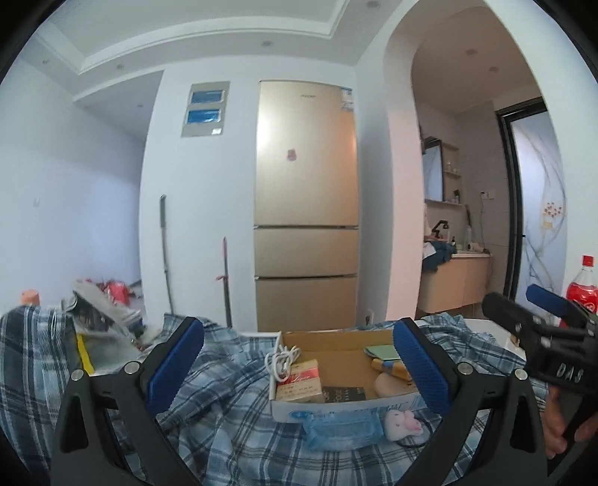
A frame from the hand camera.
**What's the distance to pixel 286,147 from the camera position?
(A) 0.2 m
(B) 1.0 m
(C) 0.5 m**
(B) 1.0 m

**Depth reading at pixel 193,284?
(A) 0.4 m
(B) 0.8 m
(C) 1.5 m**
(C) 1.5 m

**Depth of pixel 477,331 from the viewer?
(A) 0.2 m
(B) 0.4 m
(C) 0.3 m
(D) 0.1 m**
(B) 0.4 m

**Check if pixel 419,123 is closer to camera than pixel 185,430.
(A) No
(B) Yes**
(A) No

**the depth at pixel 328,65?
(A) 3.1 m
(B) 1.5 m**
(B) 1.5 m

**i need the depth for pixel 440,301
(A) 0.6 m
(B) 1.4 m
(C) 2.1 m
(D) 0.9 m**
(B) 1.4 m

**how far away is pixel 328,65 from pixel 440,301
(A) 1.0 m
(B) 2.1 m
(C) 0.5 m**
(B) 2.1 m

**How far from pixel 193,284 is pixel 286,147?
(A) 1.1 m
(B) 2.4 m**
(A) 1.1 m

